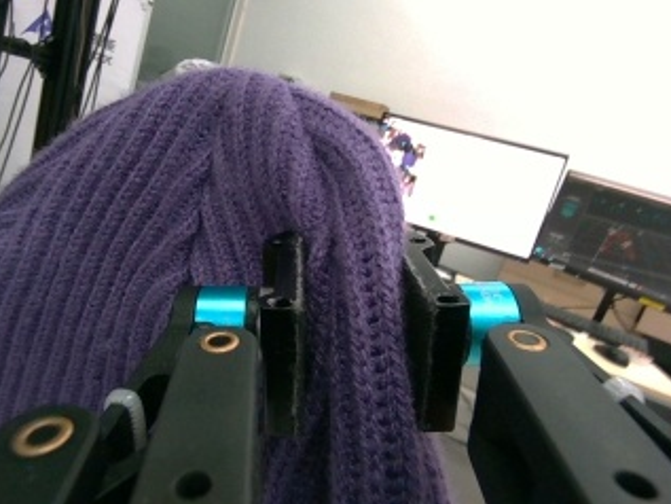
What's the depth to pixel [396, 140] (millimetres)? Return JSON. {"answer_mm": 1622}
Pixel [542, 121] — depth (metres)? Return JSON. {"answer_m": 2.674}
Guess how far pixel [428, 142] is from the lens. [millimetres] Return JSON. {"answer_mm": 1597}
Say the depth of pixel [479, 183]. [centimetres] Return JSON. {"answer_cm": 157.5}
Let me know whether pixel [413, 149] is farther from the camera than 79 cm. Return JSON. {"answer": true}
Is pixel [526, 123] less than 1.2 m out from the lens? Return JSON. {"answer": false}
